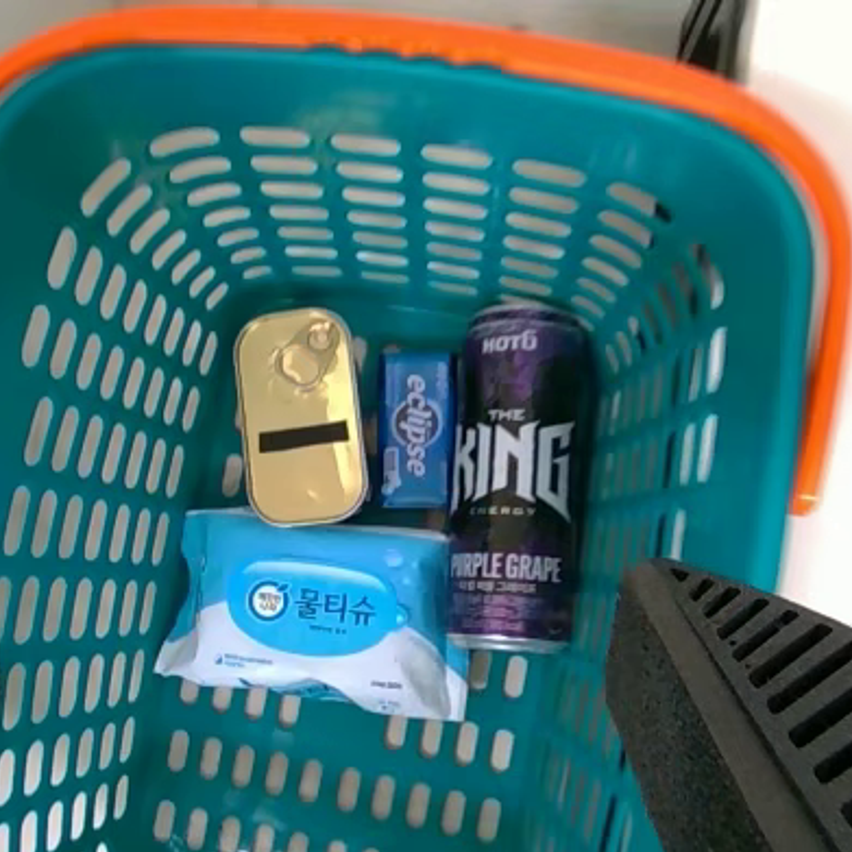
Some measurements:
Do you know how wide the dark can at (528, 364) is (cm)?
Maybe 5.6 cm.
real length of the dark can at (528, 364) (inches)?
6.1 in.
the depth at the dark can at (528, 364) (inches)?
Approximately 14.9 in.
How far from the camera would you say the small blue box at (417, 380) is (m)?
Roughly 0.419 m.
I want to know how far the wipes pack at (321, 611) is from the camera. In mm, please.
Looks like 395 mm.
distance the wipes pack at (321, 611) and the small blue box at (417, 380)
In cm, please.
Best guess: 12.2 cm.
